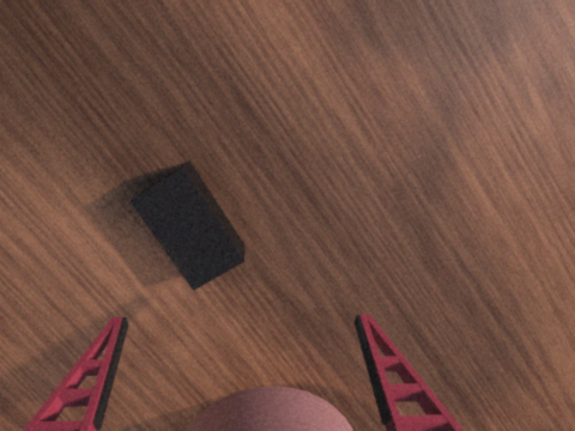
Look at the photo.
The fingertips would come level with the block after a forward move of 5.4cm.
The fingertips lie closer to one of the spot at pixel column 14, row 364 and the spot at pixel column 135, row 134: the spot at pixel column 135, row 134.
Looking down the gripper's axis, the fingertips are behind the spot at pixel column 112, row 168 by 8.5cm.
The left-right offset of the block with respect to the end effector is 2.3cm to the left.
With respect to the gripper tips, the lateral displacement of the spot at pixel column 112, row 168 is 6.4cm to the left.
